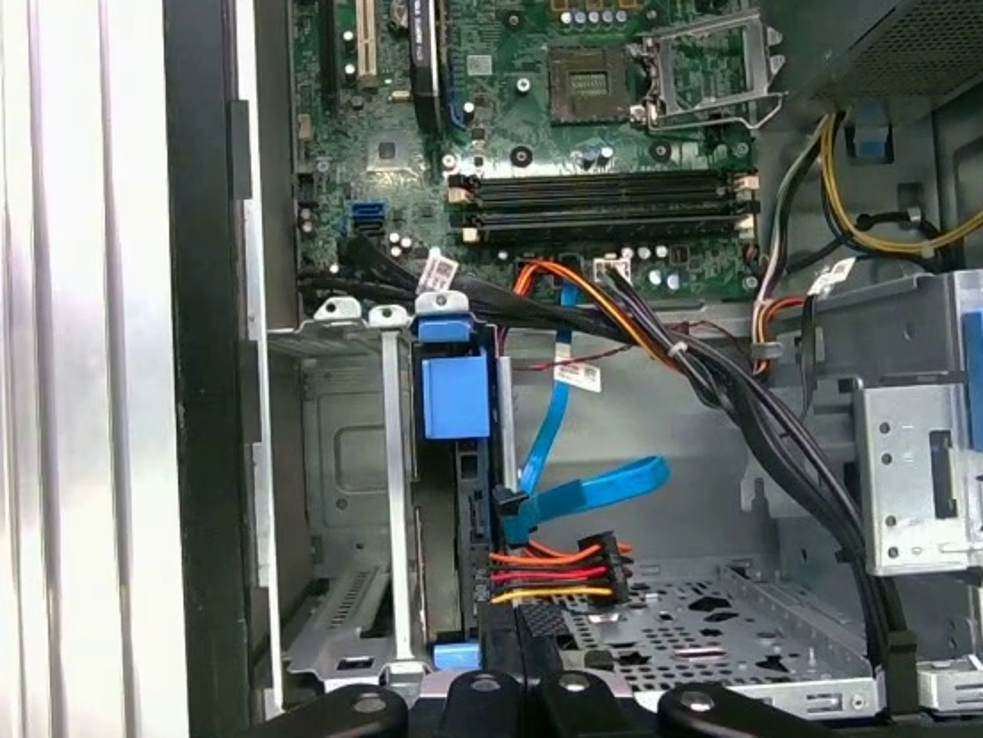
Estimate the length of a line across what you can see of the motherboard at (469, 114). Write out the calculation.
Actual span ≈ 24.9 cm
Edges: (294, 114), (770, 114)
Apparent span = 770 - 294 = 476 px
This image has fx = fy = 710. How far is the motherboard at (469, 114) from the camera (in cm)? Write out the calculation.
Depth = focal length · actual span / apparent span = 710 · 24.9 / 476 = 37.1 cm
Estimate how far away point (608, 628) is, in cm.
31.5
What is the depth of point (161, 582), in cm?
38.5
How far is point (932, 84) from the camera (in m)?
0.339
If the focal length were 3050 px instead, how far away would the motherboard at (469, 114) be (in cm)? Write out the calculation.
Depth = focal length · actual span / apparent span = 3050 · 24.9 / 476 = 159.5 cm
